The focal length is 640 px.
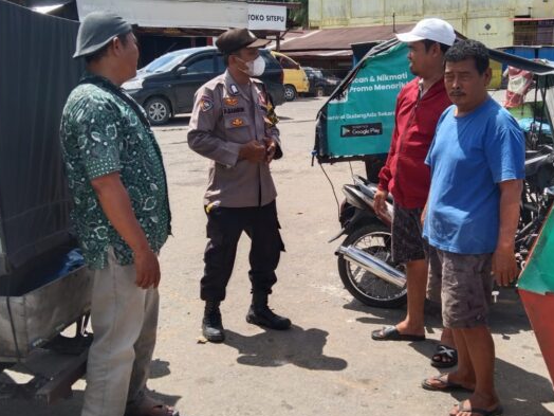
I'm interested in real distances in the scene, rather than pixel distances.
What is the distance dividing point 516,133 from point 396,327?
1.68 m

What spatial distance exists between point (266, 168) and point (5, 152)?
1.75m

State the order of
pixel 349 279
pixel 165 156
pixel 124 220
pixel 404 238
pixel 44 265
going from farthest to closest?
1. pixel 165 156
2. pixel 349 279
3. pixel 404 238
4. pixel 44 265
5. pixel 124 220

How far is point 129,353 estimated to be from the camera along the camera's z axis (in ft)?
9.16

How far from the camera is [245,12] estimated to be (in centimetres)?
2407

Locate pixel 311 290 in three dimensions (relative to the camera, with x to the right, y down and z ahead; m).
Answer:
(0.27, 0.64, 4.94)

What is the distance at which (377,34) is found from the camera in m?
34.7

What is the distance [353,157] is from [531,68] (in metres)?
1.48

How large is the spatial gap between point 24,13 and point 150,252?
3.76 ft

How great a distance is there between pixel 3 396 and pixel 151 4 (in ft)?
69.5

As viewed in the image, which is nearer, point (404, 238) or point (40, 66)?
point (40, 66)

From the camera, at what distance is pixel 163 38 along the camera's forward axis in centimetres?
2595

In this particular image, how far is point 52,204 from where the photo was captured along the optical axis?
292 cm

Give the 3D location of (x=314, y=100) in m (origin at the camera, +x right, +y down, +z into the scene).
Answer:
(1.37, -3.92, 23.13)

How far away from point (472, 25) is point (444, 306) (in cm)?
3702

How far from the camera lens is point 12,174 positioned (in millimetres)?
2590

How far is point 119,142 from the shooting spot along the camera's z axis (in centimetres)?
262

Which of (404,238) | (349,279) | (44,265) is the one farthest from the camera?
(349,279)

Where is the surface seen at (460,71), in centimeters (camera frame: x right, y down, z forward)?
(83, -61, 283)

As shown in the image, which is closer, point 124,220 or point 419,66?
point 124,220

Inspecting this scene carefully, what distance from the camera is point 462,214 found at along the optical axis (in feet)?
9.43

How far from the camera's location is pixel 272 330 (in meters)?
4.22

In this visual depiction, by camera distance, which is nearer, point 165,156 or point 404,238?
point 404,238
